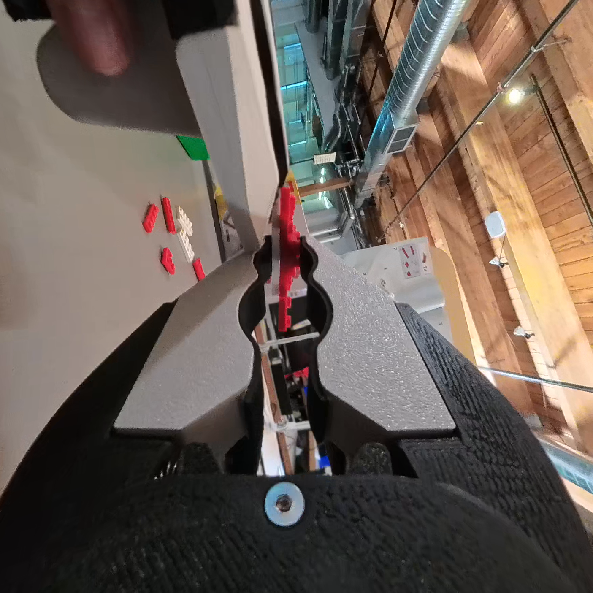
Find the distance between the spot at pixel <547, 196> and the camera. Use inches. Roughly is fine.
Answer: 129
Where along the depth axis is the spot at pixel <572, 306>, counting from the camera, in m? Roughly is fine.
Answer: 3.34
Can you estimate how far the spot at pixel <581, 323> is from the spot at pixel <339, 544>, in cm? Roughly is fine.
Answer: 422
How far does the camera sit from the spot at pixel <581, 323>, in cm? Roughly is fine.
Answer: 331
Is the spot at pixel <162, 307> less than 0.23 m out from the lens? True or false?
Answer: True
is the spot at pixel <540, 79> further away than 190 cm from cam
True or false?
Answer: True
